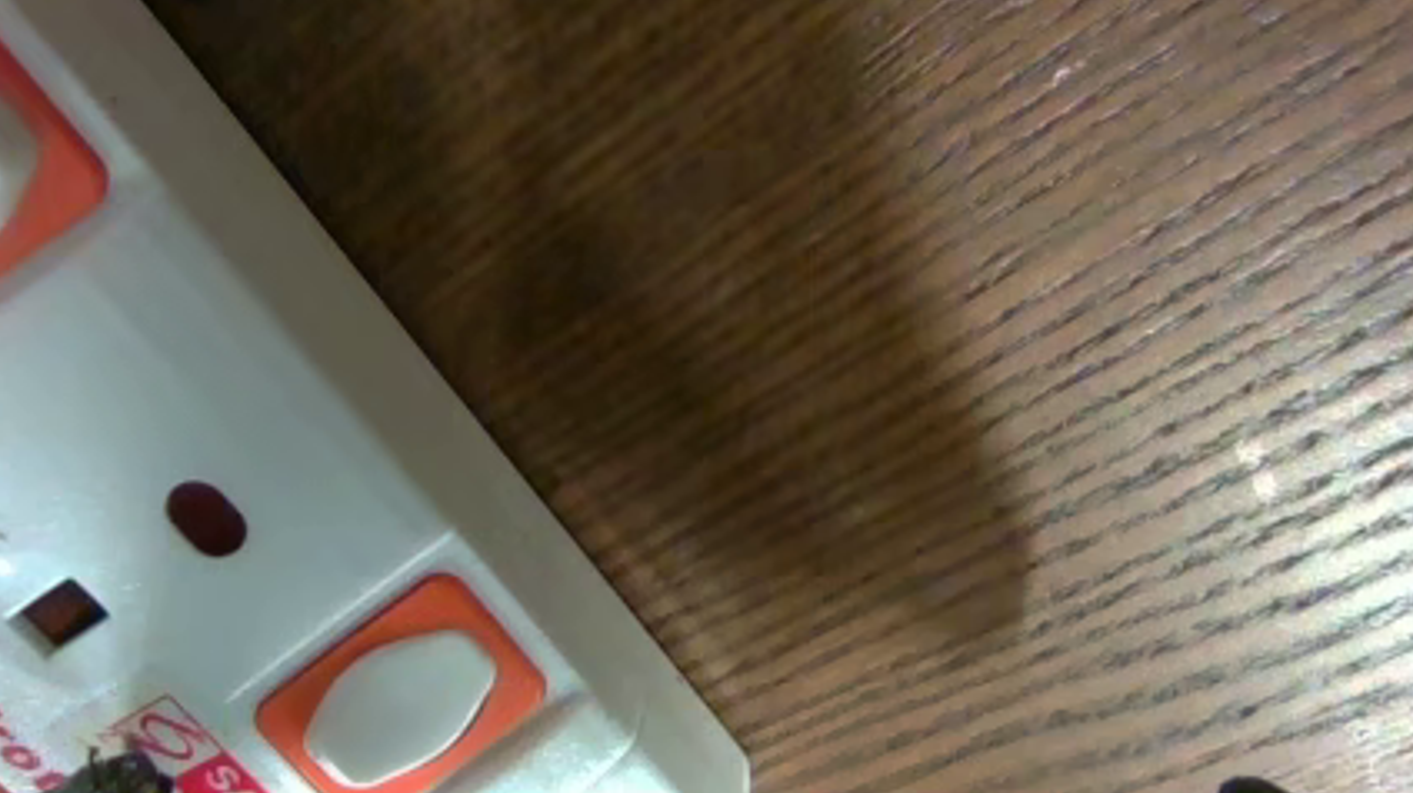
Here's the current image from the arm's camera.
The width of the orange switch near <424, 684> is 2cm.
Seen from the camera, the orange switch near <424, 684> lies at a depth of 9cm.
